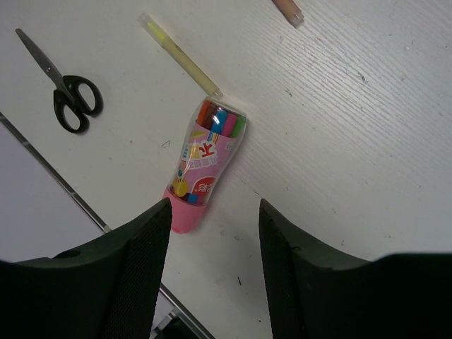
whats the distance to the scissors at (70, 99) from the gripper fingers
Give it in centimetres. 26 centimetres
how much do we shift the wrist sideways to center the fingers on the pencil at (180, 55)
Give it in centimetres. Left: 4 centimetres
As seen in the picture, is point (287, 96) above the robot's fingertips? Yes
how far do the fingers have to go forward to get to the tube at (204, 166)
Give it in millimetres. 77 millimetres
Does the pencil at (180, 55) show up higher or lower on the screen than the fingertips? Higher
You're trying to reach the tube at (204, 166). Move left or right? Left
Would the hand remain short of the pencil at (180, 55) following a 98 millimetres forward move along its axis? Yes
